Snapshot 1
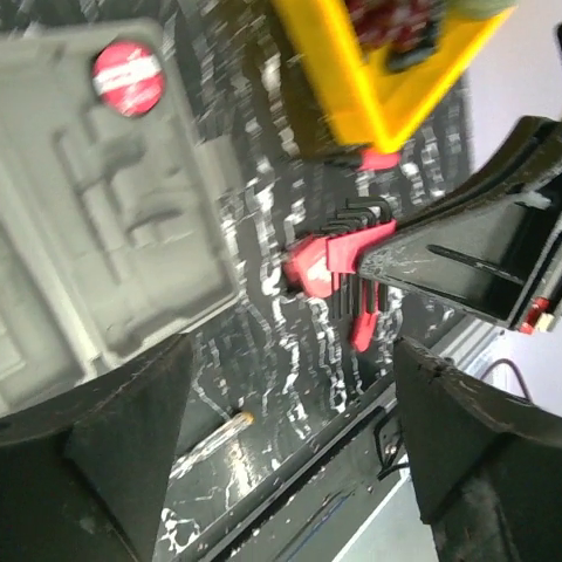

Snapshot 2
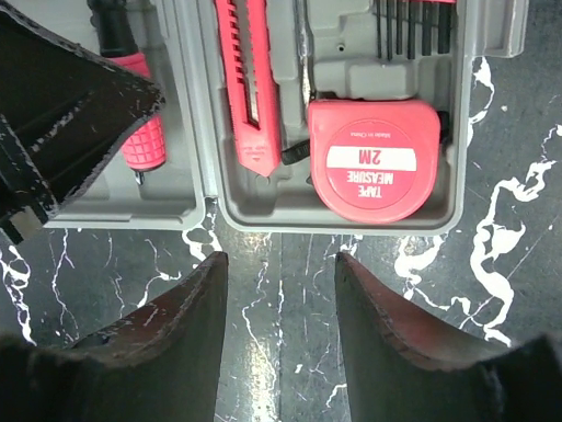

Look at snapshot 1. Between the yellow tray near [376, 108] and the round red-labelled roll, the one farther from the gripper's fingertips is the yellow tray.
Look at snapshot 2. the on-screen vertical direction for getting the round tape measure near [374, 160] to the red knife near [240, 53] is up
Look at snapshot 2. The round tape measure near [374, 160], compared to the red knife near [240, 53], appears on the right side in the image.
